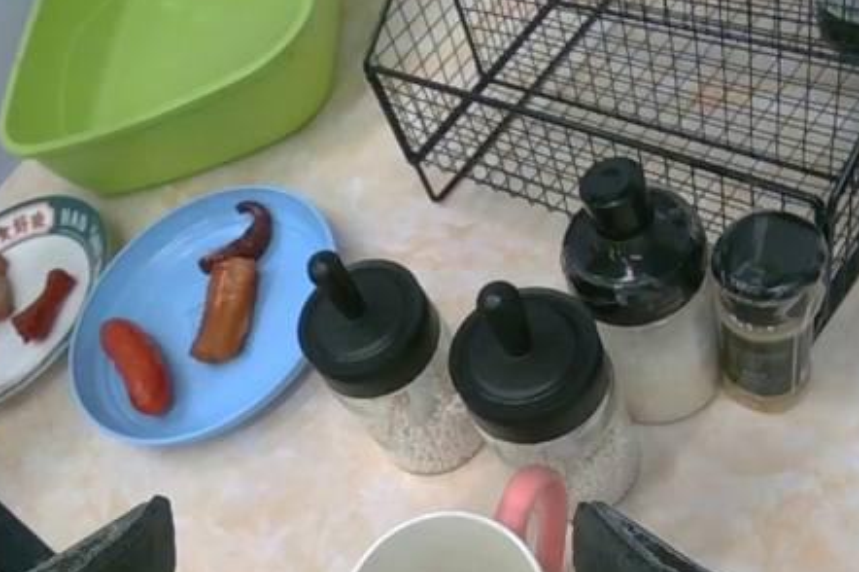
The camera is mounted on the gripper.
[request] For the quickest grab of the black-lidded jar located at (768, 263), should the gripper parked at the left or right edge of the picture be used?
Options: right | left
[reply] right
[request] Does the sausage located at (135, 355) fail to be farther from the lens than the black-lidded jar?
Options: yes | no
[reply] no
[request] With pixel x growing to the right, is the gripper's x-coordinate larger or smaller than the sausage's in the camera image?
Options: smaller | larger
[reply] larger
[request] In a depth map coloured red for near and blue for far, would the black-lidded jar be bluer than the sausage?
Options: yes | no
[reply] no
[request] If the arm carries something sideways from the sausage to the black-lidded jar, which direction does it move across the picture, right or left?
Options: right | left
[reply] right
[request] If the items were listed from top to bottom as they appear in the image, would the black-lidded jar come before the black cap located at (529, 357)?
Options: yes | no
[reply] yes
